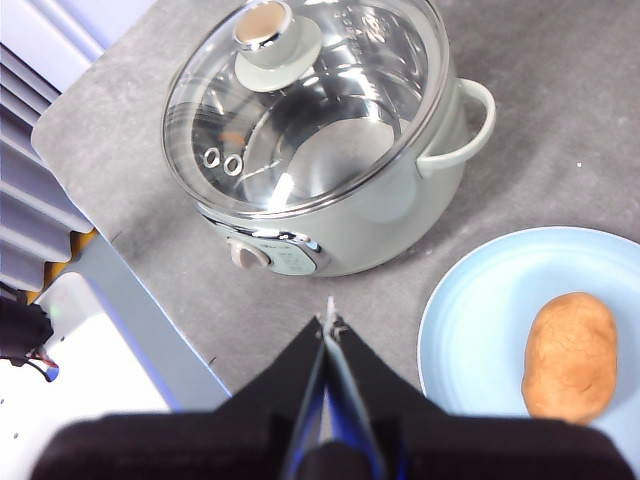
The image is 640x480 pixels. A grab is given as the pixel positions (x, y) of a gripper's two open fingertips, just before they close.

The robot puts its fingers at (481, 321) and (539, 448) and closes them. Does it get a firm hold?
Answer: No

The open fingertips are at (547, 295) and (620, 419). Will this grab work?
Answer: Yes

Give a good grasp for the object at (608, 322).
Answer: [[508, 345], [631, 368]]

